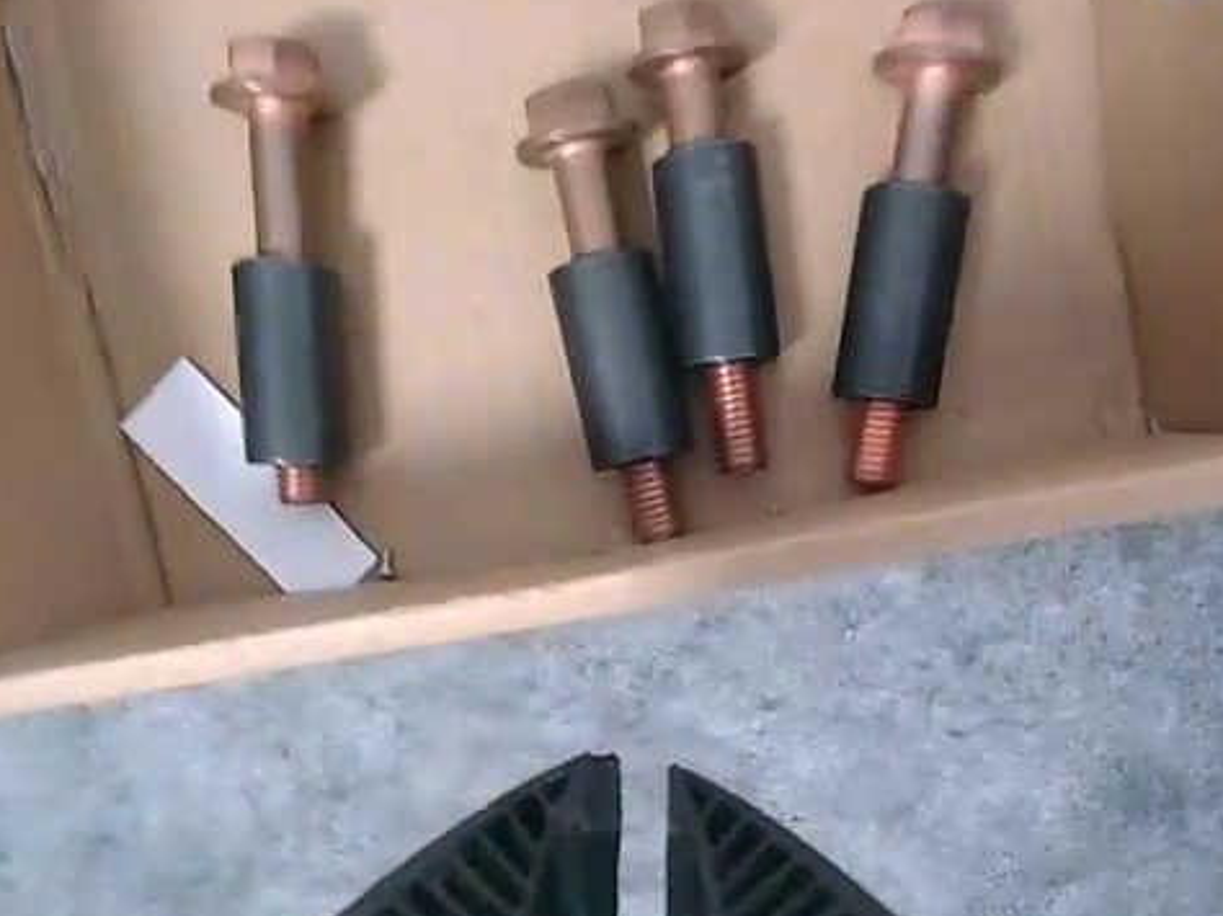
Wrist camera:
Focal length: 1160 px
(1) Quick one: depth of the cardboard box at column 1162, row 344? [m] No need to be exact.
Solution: 0.19 m.
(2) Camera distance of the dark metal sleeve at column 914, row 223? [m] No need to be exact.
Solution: 0.19 m.
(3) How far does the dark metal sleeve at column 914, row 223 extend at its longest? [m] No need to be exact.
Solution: 0.03 m.
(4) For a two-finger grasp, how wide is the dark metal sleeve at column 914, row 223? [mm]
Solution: 17 mm.
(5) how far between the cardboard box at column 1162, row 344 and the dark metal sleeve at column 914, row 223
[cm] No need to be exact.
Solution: 5 cm.
